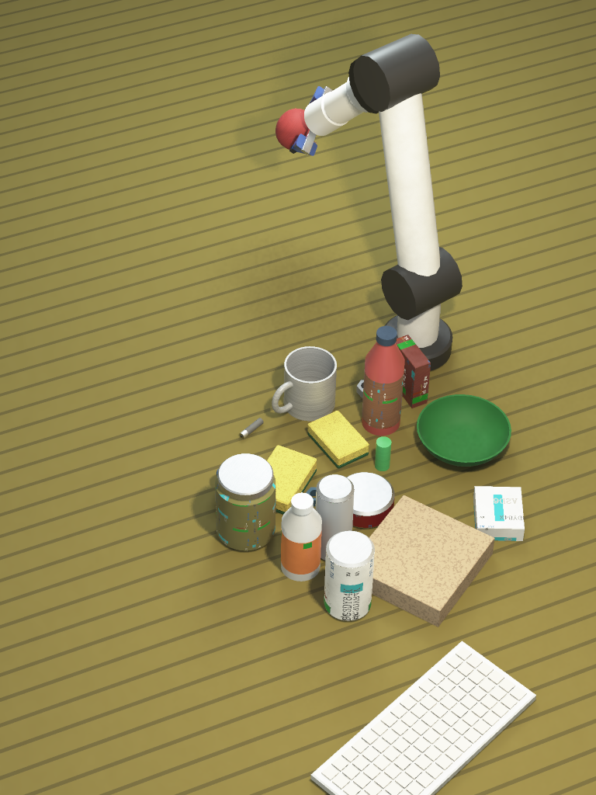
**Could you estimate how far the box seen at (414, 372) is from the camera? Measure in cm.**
291

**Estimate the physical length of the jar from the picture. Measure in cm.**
14

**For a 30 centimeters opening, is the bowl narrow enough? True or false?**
True.

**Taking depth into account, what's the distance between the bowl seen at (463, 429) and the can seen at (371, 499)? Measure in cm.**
23

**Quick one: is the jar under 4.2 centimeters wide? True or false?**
False.

